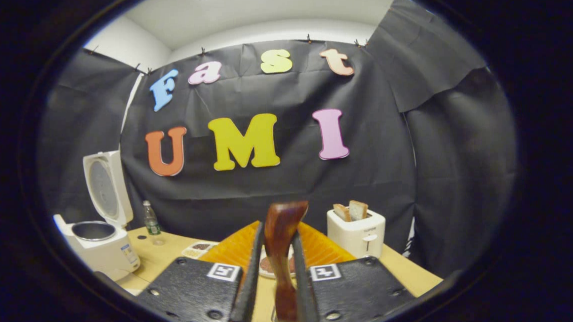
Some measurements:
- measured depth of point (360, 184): 32.0 inches.
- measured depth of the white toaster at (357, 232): 12.4 inches.
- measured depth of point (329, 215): 18.7 inches.
